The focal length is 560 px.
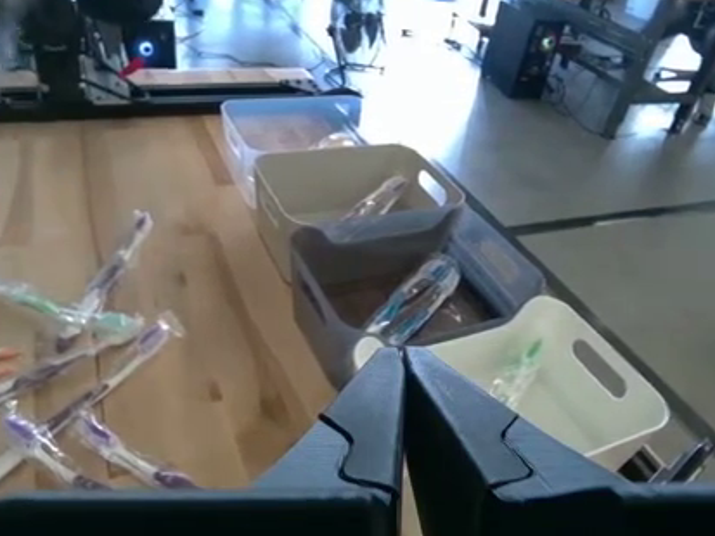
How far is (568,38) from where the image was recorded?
11.436 feet

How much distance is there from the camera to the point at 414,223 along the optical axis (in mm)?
547

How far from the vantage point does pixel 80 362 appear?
1.452 feet

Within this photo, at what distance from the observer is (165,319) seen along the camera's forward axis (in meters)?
0.495

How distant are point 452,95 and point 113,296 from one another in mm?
3164

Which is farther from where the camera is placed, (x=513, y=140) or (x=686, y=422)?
(x=513, y=140)

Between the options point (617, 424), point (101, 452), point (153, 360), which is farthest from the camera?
point (153, 360)

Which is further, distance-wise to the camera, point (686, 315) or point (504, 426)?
point (686, 315)

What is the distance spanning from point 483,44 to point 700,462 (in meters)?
4.148

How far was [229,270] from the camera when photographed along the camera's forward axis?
0.562 metres

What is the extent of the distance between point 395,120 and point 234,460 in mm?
2759

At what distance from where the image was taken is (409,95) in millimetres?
3296

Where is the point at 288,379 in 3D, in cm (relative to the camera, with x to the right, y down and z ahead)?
(-5.7, 9.2, 46.5)

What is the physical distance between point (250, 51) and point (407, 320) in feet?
11.130

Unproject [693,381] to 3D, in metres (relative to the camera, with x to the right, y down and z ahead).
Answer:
(1.032, 0.348, 1.709)

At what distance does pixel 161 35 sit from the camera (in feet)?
7.830

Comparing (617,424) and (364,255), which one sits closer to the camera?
(617,424)

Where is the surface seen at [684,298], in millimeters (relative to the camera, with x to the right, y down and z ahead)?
(1199, 111, 2047)

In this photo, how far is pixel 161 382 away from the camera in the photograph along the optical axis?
0.443 metres

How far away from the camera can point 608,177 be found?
2.773 metres

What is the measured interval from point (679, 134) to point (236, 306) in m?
3.594

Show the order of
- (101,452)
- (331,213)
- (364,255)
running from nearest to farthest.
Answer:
(101,452) → (364,255) → (331,213)

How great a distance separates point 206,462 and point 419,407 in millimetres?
348
